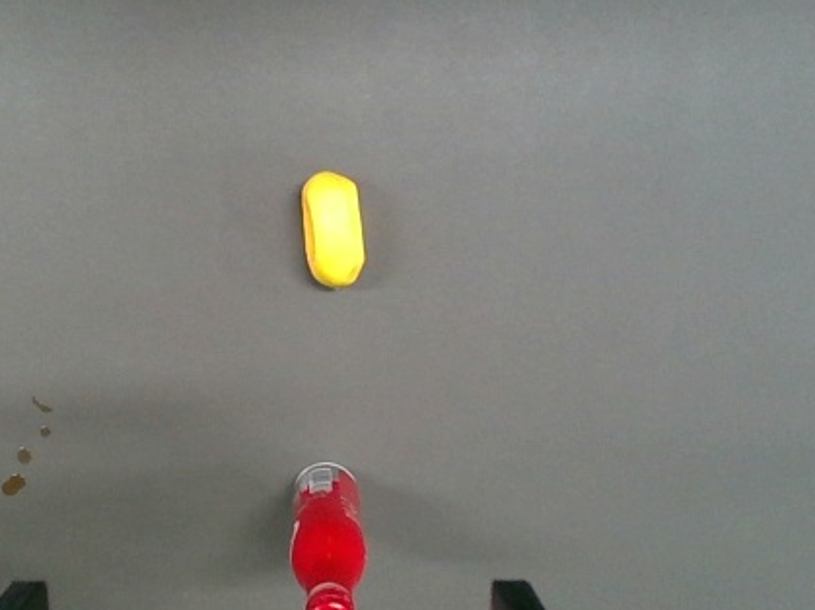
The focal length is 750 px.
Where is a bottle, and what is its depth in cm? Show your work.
Location: (327, 554)
Opposite edges: (290, 552), (366, 552)
Span in pixels = 366 - 290 = 76 px
Real span ≈ 5.0 cm
Depth = focal length * real span / span in pixels = 750 * 5.0 / 76 = 49.3 cm
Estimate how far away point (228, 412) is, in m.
0.604
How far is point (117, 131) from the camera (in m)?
0.557
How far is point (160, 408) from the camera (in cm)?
60.2
